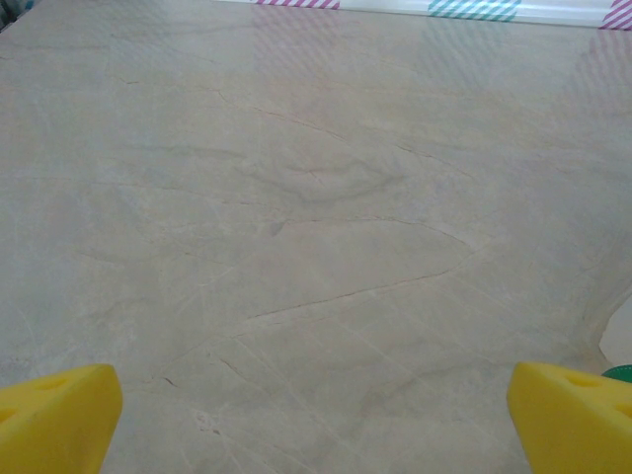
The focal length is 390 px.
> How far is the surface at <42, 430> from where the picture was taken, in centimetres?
About 6.8cm.
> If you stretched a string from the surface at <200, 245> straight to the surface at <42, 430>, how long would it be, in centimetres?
It comes to 13.0cm.
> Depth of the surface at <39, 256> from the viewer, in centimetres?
Its depth is about 18.5cm.
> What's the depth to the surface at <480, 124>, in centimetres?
Around 26.8cm.
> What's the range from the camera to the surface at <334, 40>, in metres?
Somewhere near 0.337m.
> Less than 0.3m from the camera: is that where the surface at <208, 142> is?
yes
